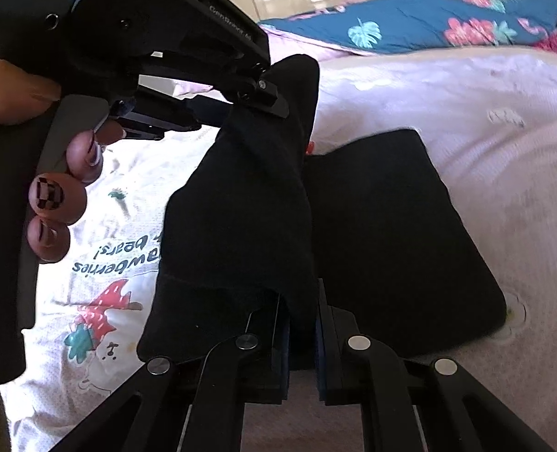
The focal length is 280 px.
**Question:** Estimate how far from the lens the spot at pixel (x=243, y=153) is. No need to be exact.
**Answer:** ~13 centimetres

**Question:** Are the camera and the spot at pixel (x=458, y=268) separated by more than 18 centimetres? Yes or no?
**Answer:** no

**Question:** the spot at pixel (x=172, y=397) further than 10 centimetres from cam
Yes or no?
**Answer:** no

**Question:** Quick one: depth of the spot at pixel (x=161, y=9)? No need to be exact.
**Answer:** ~6 centimetres

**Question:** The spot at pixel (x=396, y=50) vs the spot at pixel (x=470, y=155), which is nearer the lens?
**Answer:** the spot at pixel (x=470, y=155)

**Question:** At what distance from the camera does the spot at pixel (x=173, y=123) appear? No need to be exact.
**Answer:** ~15 centimetres

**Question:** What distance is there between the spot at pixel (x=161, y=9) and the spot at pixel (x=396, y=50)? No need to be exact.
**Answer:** ~93 centimetres

